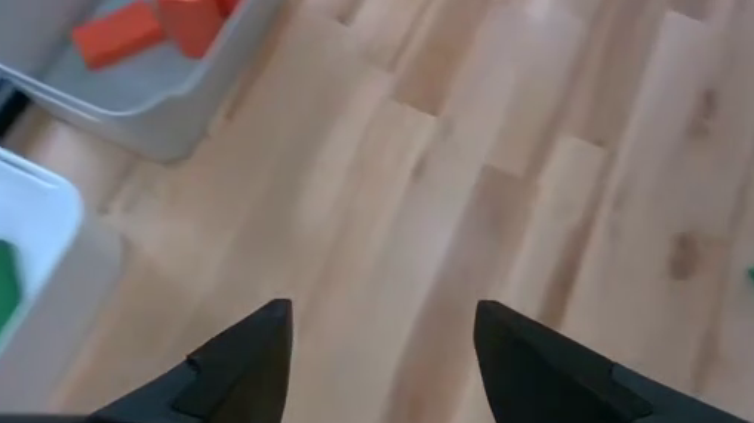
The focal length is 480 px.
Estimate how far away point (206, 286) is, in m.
0.313
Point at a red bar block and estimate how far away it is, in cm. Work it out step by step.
Position in the image: (126, 31)
Edge pixels: (109, 14), (128, 56)
Apparent size = sqrt((128 - 109)^2 + (56 - 14)^2) = 46 px
True size: about 3.3 cm
Depth = focal length * true size / apparent size = 480 * 3.3 / 46 = 34.4 cm
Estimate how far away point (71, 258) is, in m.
0.249
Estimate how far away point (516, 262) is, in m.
0.325
